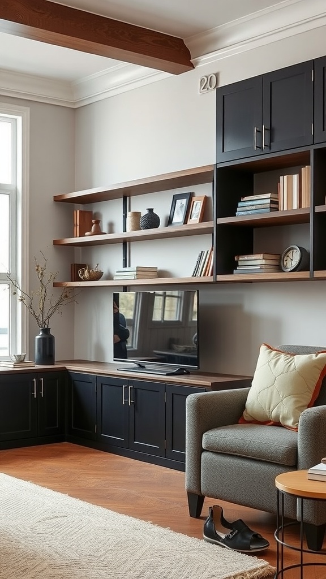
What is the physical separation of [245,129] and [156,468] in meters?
2.38

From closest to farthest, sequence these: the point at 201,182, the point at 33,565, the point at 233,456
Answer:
the point at 33,565 < the point at 233,456 < the point at 201,182

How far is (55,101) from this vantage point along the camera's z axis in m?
6.68

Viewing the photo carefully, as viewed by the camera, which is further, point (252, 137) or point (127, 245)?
point (127, 245)

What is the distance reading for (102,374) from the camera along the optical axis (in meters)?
5.72

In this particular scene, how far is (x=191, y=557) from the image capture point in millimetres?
3234

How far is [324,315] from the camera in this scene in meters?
4.58

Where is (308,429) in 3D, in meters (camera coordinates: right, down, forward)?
(0.67, 0.65, 3.37)

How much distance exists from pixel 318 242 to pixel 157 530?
1.85m

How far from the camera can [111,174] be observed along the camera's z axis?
639 cm

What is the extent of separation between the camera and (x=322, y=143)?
420cm

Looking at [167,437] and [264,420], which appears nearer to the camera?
[264,420]

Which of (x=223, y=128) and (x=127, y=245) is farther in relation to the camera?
(x=127, y=245)

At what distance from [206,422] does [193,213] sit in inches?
76.6

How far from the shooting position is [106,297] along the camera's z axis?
6.48 metres

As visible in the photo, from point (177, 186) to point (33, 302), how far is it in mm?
1771

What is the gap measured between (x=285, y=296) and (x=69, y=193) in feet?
8.07

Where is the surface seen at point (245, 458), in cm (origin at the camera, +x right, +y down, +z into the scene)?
(42, 85, 369)

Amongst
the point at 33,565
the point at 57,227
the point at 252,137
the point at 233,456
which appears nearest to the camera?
the point at 33,565

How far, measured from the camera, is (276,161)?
4.62 m

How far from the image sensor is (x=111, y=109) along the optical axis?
6.40 metres

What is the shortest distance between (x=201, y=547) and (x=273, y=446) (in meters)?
0.58

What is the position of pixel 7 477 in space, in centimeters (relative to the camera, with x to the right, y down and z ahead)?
(-102, 123, 479)
